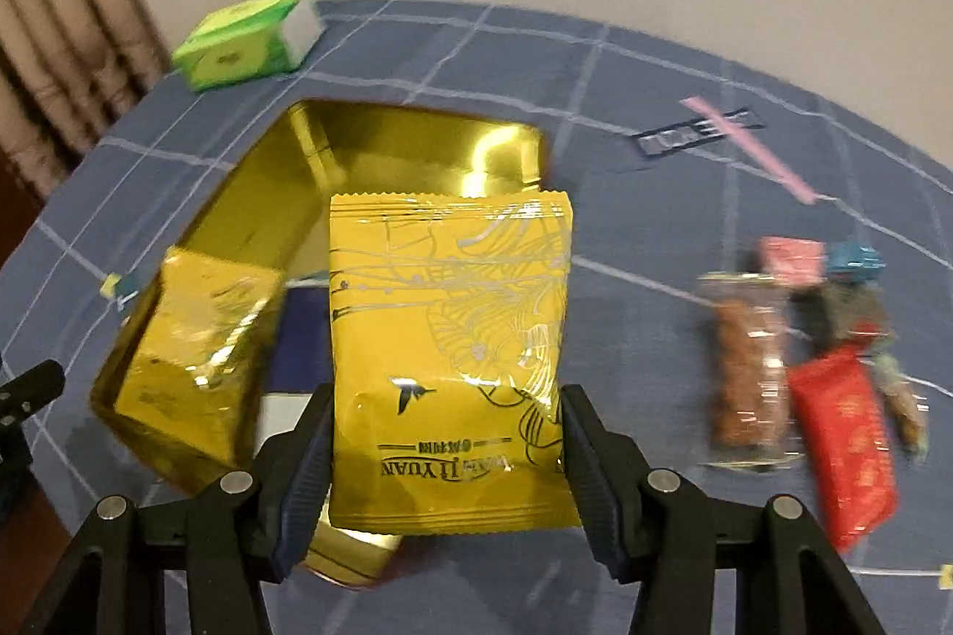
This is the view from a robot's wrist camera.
In the image, should the blue checked cloth at [510, 630] move up or down to reach the yellow foil snack packet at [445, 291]?
Options: down | up
-> up
Estimate the width of the yellow foil snack packet: is it below 4 inches?
Options: Yes | No
-> Yes
